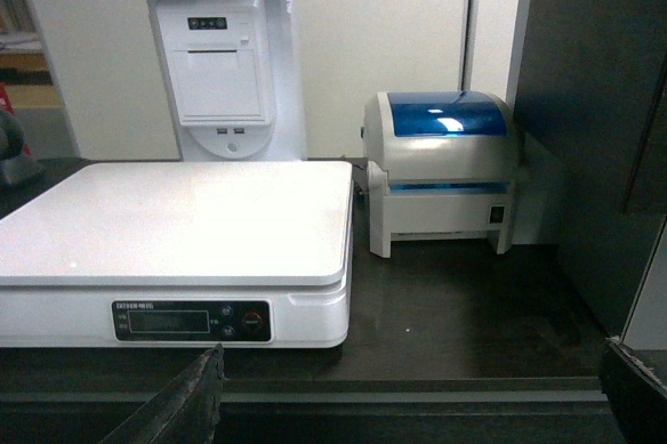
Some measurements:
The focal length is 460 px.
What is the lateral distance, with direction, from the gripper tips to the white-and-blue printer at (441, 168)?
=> From here, 0.070 m to the right.
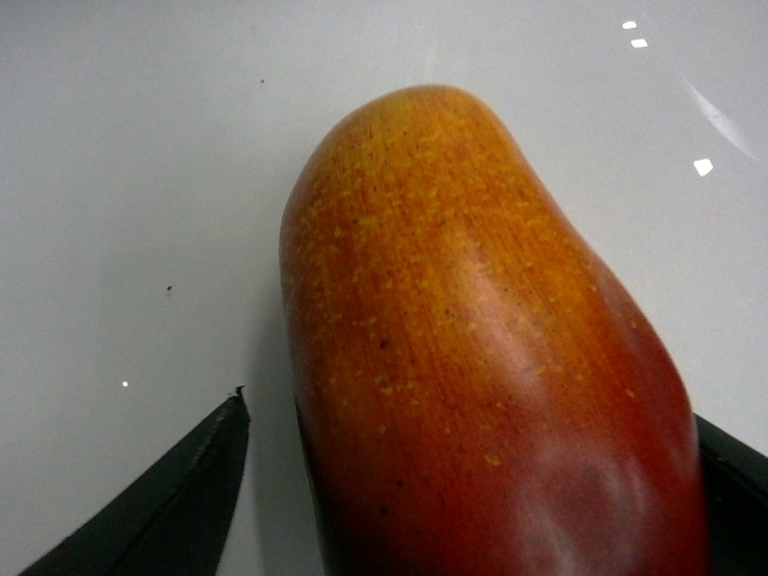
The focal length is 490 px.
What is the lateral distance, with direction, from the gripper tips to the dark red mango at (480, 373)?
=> From here, 0.002 m to the right.
